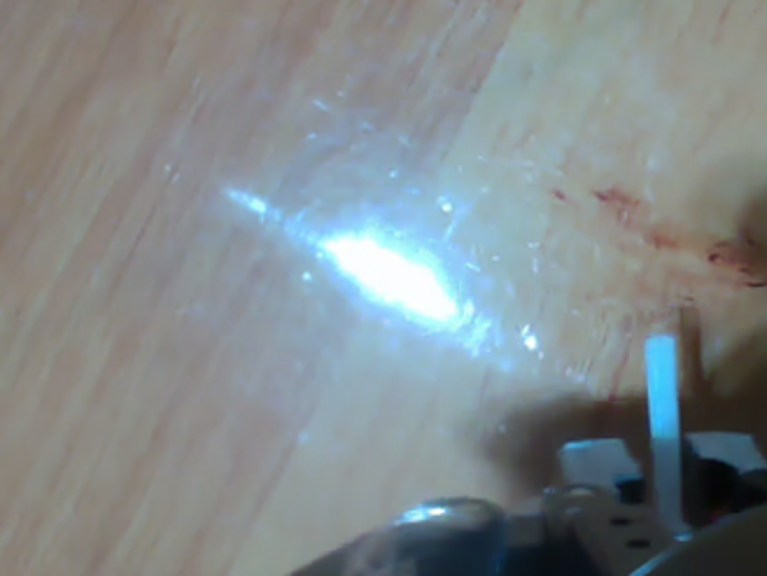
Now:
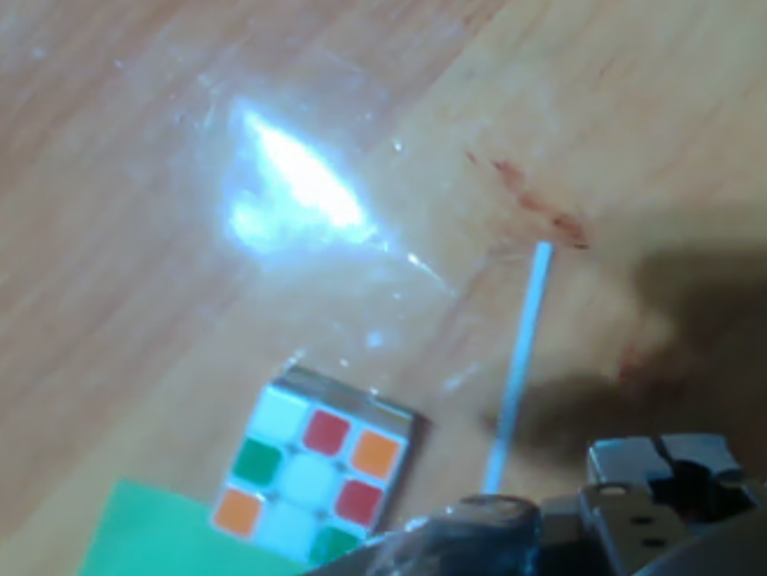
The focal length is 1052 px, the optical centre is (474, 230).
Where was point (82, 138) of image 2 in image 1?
[7, 311]
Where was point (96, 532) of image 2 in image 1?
out of view
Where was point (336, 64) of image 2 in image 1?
[329, 110]
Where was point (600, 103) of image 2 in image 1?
[731, 61]
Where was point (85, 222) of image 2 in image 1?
[39, 428]
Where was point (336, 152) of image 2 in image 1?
[362, 237]
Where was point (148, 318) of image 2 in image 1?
[157, 543]
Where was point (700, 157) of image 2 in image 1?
out of view
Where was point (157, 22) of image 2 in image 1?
[67, 121]
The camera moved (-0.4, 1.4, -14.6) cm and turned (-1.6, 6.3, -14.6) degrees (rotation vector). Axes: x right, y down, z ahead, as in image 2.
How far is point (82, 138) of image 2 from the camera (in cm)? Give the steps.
Same point in image 1: (7, 311)
Lens distortion: small
Corrected for the turn = (7, 311) rotated by (1.6, -6.3, 14.6) degrees = (-140, 143)
Disparity in x = -140 − 82 = -222 px
Pixels from centre = -140 − 474 = -614 px
Depth = (focal length × move right − pixels from centre × move ahead) ÷ disparity = (1052 × (-0.4) − (-614) × (-14.6)) ÷ (-222) = (-420.8 − 8964.4) ÷ (-222) = -9385.2 ÷ (-222) = 42.3 cm
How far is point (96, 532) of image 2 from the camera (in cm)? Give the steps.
Same point in image 1: out of view, so can't triangulate
Depth by eye ≈ 42.7 cm
